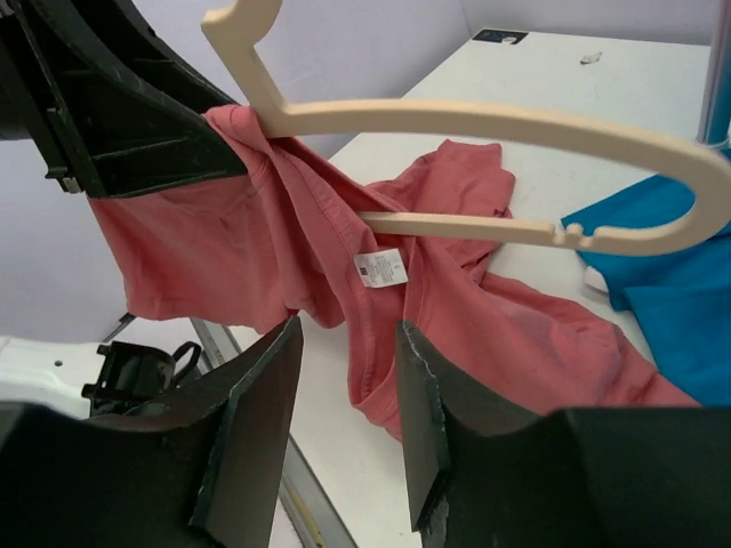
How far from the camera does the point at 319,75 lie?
0.754 metres

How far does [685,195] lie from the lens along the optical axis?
0.424 metres

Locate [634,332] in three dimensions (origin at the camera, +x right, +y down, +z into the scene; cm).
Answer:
(23.7, 4.6, 39.1)

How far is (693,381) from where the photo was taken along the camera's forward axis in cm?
33.7

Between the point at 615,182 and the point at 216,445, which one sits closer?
the point at 216,445

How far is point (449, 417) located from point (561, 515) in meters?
0.039

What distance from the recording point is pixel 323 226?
9.80 inches

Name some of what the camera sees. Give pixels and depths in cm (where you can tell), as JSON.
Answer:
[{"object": "hanger", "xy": [480, 120]}, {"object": "t-shirt", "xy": [230, 252], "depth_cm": 31.9}]

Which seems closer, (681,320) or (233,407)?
(233,407)

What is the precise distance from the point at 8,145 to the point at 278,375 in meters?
0.665

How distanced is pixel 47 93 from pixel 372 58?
2.217 feet

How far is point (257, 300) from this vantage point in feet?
1.132

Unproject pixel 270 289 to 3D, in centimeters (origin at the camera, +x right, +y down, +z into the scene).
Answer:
(-7.0, 0.6, 32.6)

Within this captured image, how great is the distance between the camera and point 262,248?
0.305m

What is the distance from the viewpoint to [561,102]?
62.0 cm

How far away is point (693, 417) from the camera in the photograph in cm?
3.4

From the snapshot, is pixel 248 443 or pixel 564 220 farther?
pixel 564 220

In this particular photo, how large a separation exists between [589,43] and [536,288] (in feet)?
1.489
